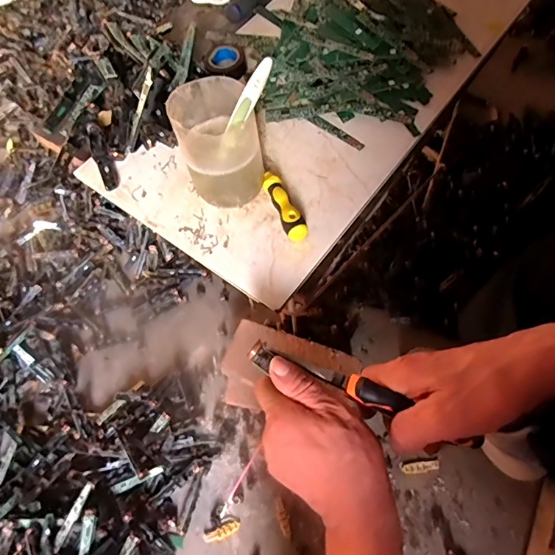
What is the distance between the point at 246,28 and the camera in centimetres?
58.9

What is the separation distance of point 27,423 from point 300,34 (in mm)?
801

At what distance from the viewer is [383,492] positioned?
0.28 m

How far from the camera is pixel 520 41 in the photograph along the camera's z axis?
3.382 ft

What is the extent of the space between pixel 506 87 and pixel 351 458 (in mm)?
1033

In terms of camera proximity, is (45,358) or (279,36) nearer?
(279,36)

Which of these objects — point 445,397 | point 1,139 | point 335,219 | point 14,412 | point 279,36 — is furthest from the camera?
point 1,139

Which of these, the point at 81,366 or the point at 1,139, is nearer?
the point at 81,366

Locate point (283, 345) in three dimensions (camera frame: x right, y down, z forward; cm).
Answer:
(0.9, 11.7, 75.2)

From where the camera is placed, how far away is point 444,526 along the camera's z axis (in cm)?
67.8

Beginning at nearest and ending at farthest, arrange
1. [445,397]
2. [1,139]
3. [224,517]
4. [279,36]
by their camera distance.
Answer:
1. [445,397]
2. [279,36]
3. [224,517]
4. [1,139]

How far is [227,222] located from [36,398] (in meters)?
0.63

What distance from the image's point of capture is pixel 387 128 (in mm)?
485

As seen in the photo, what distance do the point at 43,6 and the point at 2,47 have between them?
6.51 inches

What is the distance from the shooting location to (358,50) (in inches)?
20.05

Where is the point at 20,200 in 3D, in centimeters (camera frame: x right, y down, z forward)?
(-59.6, -17.8, 101.6)

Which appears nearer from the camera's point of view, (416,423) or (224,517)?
(416,423)

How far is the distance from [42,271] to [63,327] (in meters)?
0.14

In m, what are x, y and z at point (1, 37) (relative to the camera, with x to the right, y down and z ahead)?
(-0.767, -0.665, 1.218)

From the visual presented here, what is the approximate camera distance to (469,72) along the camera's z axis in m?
0.52

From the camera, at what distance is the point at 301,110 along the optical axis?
1.671 ft

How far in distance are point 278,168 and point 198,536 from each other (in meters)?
0.60

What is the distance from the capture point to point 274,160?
48.3 centimetres
